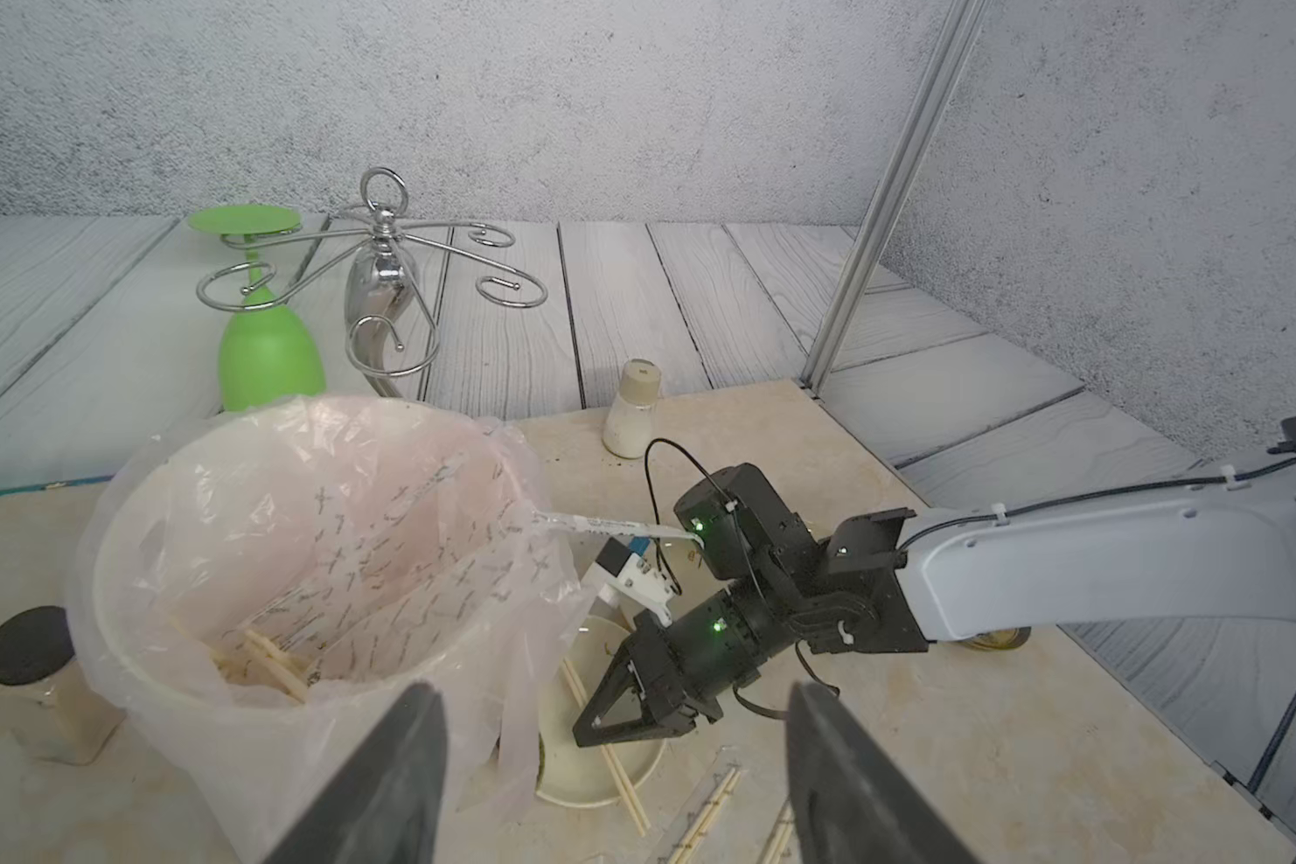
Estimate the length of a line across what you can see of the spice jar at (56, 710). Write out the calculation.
Real size ≈ 10.6 cm
Edges: (6, 621), (86, 762)
Apparent size = √((86 - 6)² + (762 - 621)²) = 162 px
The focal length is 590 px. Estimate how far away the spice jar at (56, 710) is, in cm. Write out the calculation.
Distance from the camera = focal length · real size / apparent size = 590 · 10.6 / 162 = 38.6 cm
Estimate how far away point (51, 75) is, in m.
0.428
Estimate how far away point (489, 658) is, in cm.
26.7
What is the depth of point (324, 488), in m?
0.323
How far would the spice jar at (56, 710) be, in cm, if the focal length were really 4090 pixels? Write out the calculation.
Distance from the camera = focal length · real size / apparent size = 4090 · 10.6 / 162 = 267.6 cm
